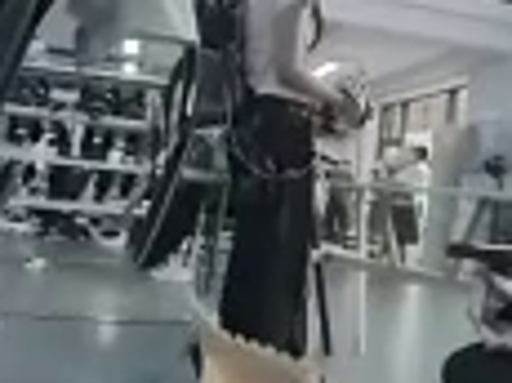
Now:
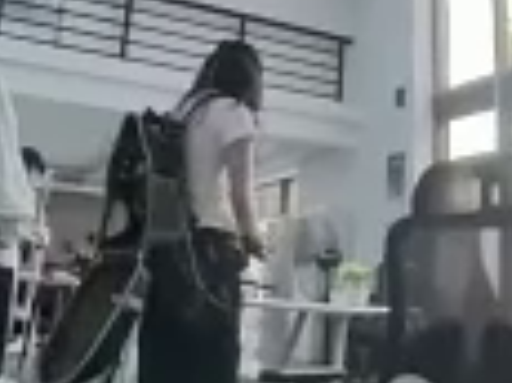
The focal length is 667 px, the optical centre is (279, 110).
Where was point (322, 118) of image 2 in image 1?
[494, 22]
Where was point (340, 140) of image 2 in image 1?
out of view
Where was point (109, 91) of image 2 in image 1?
out of view
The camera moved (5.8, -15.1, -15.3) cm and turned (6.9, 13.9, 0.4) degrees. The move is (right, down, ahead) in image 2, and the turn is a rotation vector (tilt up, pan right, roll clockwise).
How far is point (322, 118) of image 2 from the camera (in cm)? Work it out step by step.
In image 1: (494, 22)
Lens distortion: too large to triangulate
Depth by eye: about 647.6 cm
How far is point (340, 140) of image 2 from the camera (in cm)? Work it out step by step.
In image 1: out of view, so can't triangulate
Depth by eye: about 651.8 cm
